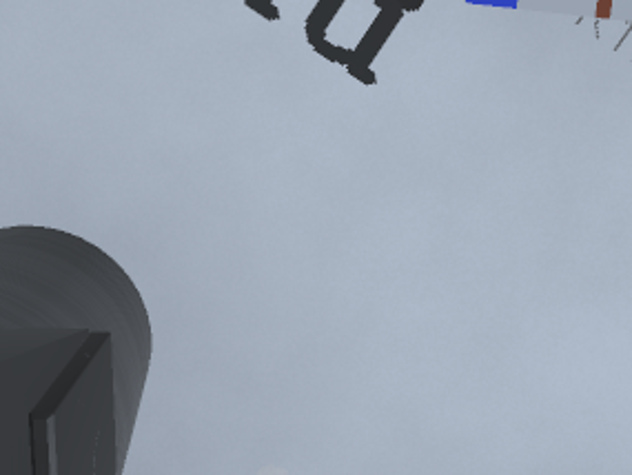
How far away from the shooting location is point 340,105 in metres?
0.27

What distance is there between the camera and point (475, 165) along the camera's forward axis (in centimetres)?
26.6

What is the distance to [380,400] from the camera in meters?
0.28

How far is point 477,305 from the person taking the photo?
0.28 meters

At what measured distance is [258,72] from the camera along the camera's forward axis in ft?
0.87

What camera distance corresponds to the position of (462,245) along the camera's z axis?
0.27 meters

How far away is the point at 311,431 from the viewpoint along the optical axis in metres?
0.29
